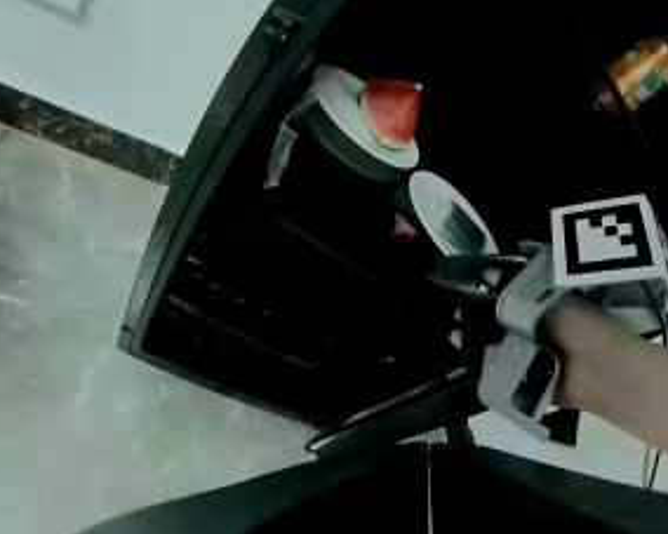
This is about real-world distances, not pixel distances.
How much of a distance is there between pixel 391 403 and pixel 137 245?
0.525 meters

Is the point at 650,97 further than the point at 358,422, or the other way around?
the point at 358,422

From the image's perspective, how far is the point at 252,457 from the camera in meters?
0.565

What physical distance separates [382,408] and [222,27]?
0.619 meters

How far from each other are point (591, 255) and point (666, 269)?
45mm

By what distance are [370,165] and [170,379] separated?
1.526 ft

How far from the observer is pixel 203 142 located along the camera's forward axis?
252 millimetres

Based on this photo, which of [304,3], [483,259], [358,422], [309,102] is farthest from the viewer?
[358,422]

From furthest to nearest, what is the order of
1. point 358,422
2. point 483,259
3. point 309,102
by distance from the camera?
point 358,422 > point 309,102 > point 483,259

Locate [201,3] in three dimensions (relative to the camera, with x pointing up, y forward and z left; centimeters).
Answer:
(37.7, 45.5, 21.0)

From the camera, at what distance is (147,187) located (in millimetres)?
714

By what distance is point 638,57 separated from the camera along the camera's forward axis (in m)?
0.253

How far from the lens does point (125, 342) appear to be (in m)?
0.497

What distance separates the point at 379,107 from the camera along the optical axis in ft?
1.184

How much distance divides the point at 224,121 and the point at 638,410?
1.049 ft

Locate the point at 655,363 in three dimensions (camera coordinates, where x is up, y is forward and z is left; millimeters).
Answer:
(-55, 143, -177)

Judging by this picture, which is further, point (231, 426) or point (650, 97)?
point (231, 426)

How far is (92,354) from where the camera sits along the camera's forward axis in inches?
20.34

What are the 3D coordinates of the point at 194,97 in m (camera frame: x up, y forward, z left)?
(0.284, 0.579, 0.246)

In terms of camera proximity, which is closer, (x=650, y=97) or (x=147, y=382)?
(x=650, y=97)

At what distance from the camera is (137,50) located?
19.93 inches

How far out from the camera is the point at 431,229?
1.110 feet

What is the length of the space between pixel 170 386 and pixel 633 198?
0.642 meters
